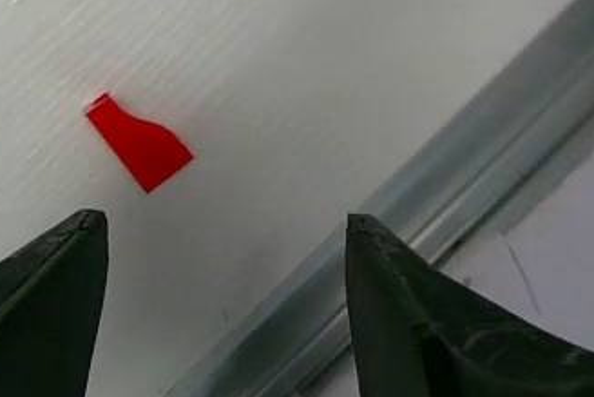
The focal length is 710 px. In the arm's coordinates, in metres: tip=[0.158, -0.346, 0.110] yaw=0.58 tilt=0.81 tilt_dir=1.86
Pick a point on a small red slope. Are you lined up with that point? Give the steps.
Small red slope: pixel (136, 145)
Spot straight below the gripper: (162, 172)
Error right in the image: about -0.008 m
Error up in the image: about 0.009 m
Image right, in the arm's axes = (cos(yaw), sin(yaw)) = (cos(0.58), sin(0.58)) = (0.836, 0.548)
Image up, in the arm's axes = (-sin(yaw), cos(yaw)) = (-0.548, 0.836)
Move = error right * image right + error up * image up = -0.008 * (0.836, 0.548) + 0.009 * (-0.548, 0.836) = (-0.012, 0.003) m
Target = tip + move = (0.158, -0.346) + (-0.012, 0.003) = (0.146, -0.343) m
Length of the move = sqrt((-0.012)^2 + 0.003^2) = 0.012 m
Lined up (within 0.02 m)? 0.012 < 0.02, so yes
